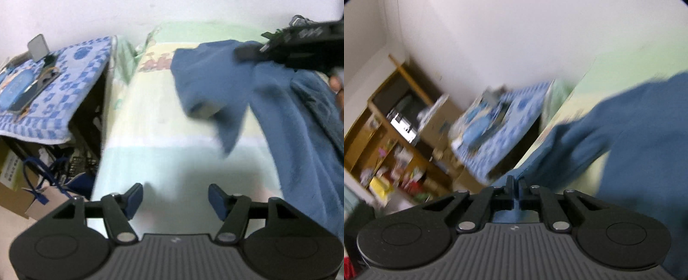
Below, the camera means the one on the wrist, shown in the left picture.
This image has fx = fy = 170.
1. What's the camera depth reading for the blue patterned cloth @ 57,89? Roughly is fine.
about 34 centimeters
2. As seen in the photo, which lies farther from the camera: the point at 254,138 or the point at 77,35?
the point at 77,35
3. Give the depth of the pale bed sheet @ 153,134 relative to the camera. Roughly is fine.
about 22 centimeters
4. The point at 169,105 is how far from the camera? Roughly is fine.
about 25 centimeters
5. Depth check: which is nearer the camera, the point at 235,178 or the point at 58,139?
the point at 235,178
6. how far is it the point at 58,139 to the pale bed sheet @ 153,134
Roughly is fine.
about 21 centimeters
